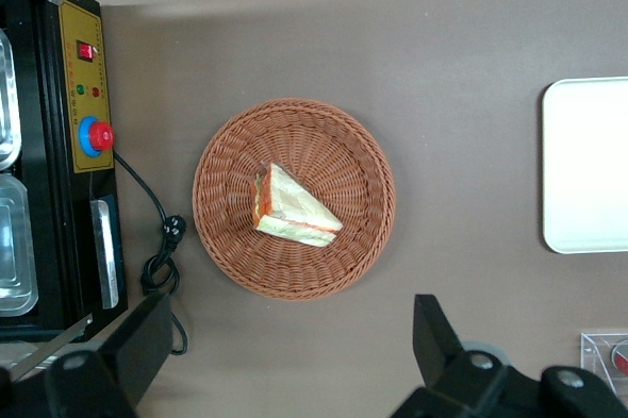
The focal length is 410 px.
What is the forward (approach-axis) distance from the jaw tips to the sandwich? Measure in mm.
361 millimetres along the approach axis.

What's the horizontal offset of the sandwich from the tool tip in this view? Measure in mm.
About 37 millimetres left.

